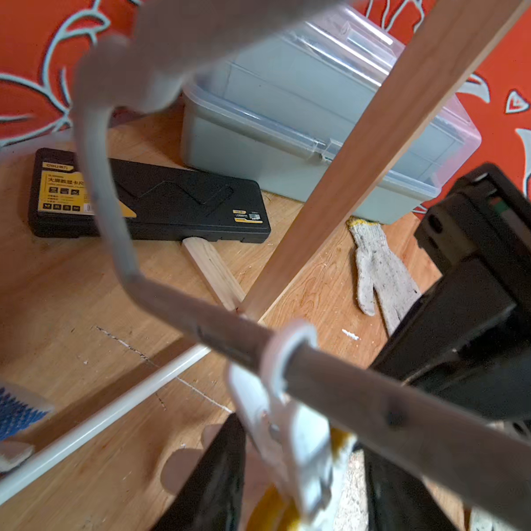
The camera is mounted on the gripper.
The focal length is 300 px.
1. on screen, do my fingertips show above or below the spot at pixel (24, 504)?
above
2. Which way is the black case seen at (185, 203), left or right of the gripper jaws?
left
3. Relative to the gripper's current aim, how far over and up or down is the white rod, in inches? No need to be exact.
7 to the left, 5 down
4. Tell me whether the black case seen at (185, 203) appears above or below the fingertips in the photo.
above
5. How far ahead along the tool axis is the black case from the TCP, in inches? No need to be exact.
11
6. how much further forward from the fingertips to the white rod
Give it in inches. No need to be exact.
2
